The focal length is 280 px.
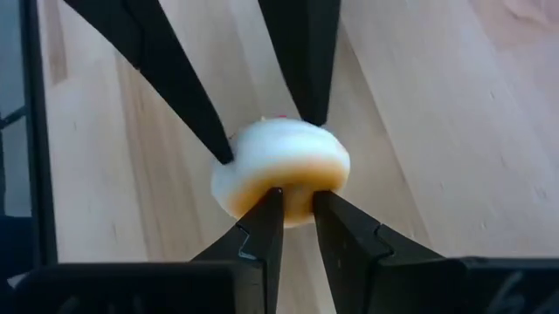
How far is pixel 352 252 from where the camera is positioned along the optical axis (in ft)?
0.225

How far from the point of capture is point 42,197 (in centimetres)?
16.4

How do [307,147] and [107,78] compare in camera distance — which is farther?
[107,78]

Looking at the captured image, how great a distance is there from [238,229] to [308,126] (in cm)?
3.9

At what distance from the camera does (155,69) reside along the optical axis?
6.3cm

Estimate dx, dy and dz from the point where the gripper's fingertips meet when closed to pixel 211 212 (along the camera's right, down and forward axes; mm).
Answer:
(-39, 6, 16)

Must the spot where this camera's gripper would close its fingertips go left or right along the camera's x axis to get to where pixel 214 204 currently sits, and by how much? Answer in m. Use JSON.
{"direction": "left", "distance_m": 0.038}

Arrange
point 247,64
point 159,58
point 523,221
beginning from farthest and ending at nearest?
1. point 247,64
2. point 523,221
3. point 159,58

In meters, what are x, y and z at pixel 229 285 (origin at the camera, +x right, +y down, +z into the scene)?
(-0.006, 0.016, 0.034)

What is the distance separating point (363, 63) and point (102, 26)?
8.8cm

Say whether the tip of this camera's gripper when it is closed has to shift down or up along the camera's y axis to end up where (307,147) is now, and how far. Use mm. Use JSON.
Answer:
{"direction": "up", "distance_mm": 21}

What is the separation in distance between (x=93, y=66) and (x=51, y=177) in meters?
0.069

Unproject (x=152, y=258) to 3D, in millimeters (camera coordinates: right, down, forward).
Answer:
(-59, 48, 133)

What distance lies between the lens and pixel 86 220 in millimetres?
150

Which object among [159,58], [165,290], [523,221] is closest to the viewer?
[165,290]

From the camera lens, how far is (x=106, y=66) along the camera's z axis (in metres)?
0.158

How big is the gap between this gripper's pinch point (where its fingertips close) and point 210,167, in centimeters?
4.6

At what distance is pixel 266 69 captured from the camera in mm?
124

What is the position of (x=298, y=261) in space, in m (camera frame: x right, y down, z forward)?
(0.008, 0.041, 0.110)

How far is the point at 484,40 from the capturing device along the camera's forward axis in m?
0.097

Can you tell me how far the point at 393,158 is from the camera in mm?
103

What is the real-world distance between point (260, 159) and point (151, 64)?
1.58 inches

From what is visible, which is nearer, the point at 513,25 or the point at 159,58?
the point at 159,58

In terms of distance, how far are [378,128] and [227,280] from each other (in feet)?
0.286

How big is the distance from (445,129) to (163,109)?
12.3cm

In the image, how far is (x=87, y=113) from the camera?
159 mm

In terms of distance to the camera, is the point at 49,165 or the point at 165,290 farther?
the point at 49,165
